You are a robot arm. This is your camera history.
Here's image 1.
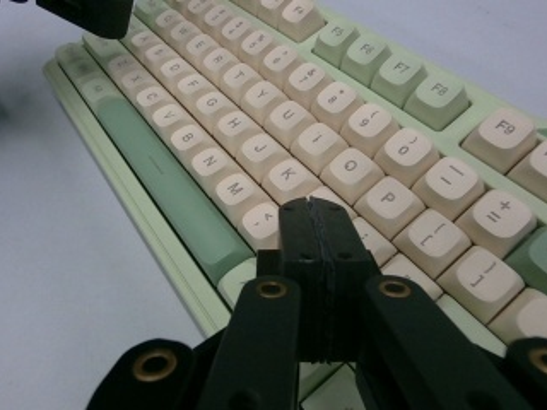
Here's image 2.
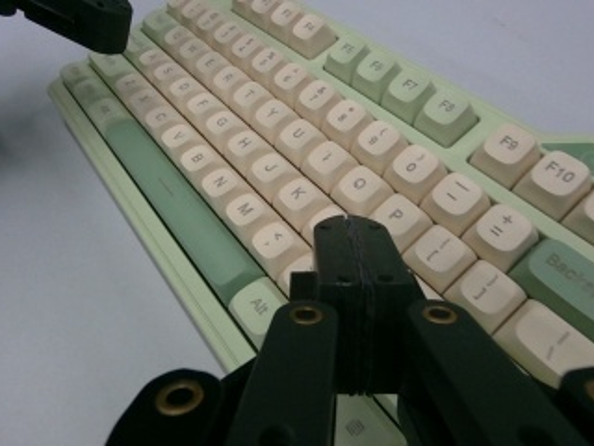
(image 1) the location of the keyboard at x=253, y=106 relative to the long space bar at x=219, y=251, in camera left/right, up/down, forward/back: 1.0cm right, 6.0cm up and 3.3cm forward
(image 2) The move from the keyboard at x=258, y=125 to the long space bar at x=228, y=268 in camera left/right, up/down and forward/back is 0.6cm left, 5.9cm down and 3.6cm back.
